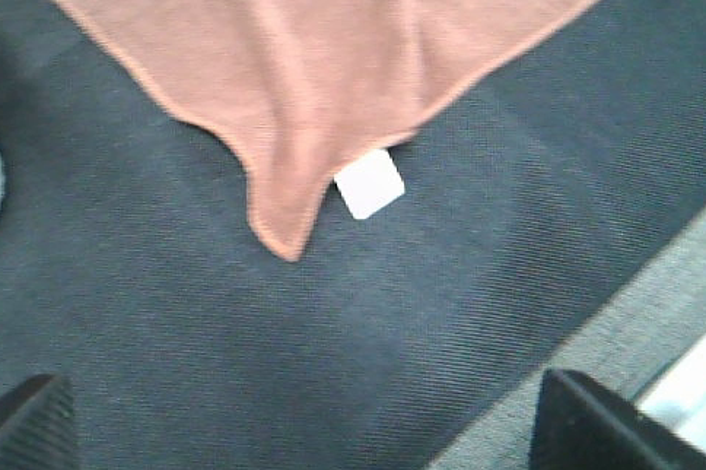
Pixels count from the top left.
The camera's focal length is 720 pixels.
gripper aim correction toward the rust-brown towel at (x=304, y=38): 5 mm to the right, 31 mm up
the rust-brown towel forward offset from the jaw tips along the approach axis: 319 mm
